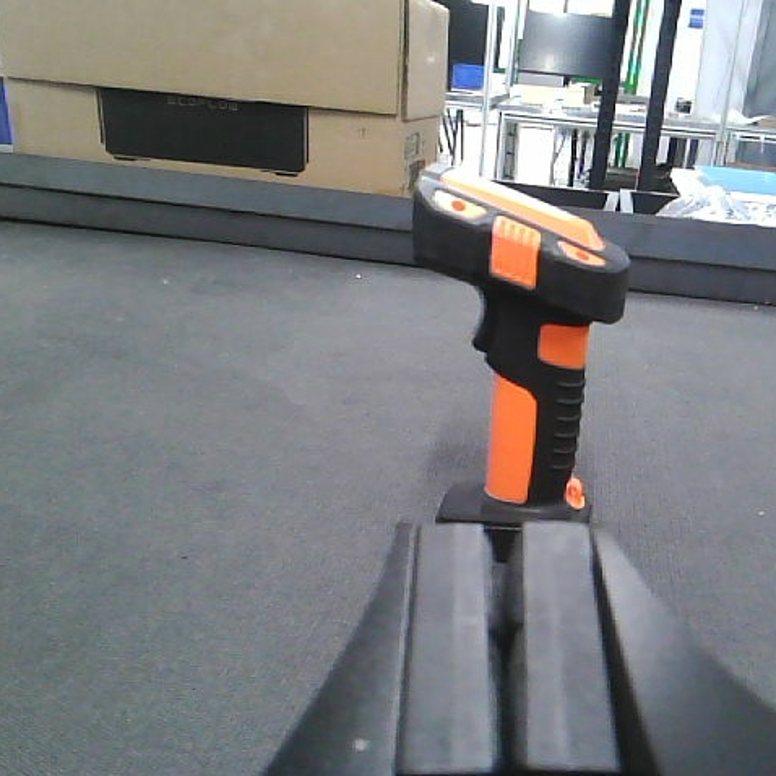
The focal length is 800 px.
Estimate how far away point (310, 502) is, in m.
0.449
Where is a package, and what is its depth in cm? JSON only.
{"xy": [283, 145], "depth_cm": 95.2}
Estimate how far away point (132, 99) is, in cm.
94.5
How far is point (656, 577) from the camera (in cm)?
40.5
